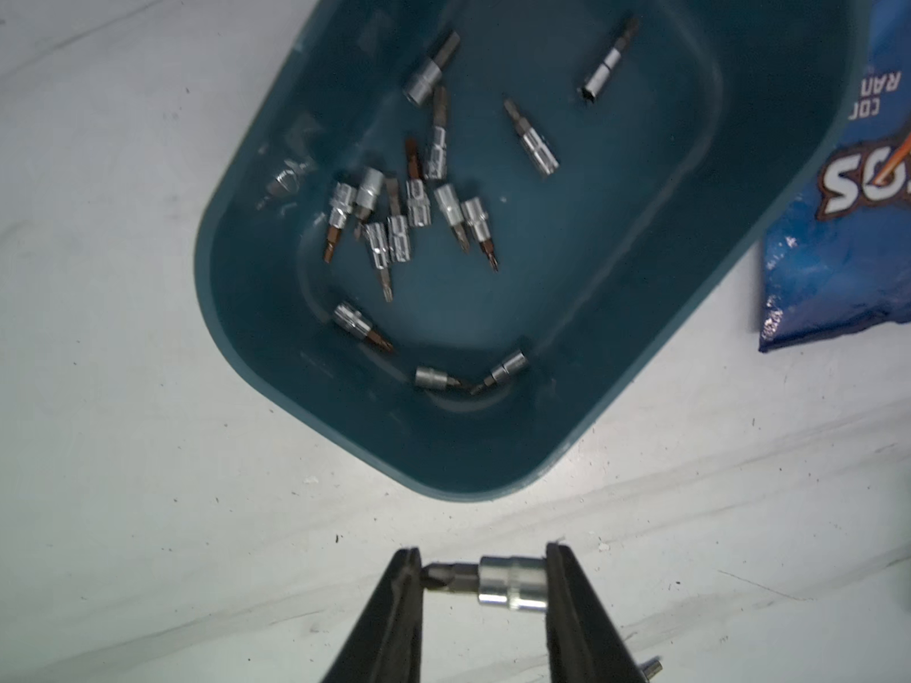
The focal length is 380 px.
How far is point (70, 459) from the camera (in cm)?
22.4
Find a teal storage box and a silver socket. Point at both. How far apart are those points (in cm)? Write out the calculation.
Teal storage box: at (709, 127), depth ~ 19.0 cm
Silver socket: at (419, 212), depth ~ 19.0 cm
Offset in the image plane ~ 14.8 cm
Depth offset = 19.0 - 19.0 = 0.0 cm
Straight-line distance = sqrt(offset in the image plane**2 + depth offset**2) = sqrt(14.8**2 + 0.0**2) = 14.8 cm
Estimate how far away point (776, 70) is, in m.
0.157
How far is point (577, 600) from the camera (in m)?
0.073
